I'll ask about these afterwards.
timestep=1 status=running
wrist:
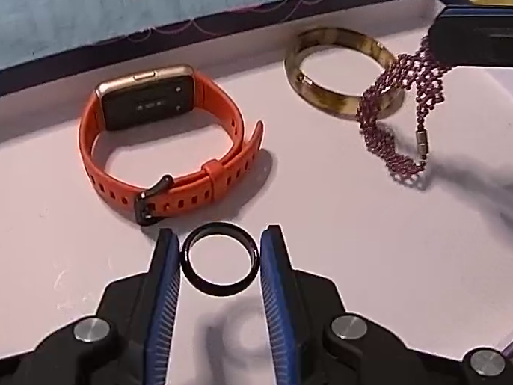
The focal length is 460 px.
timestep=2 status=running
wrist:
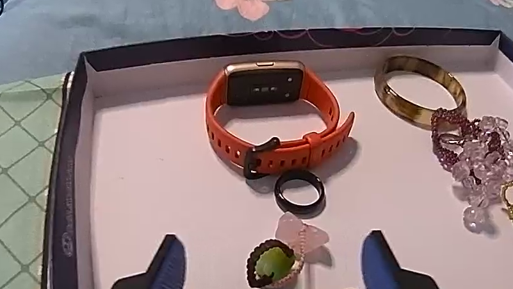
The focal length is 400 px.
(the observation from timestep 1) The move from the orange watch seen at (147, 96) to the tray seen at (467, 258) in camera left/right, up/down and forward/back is 13.1 centimetres to the right, 6.6 centimetres down and 3.1 centimetres back.
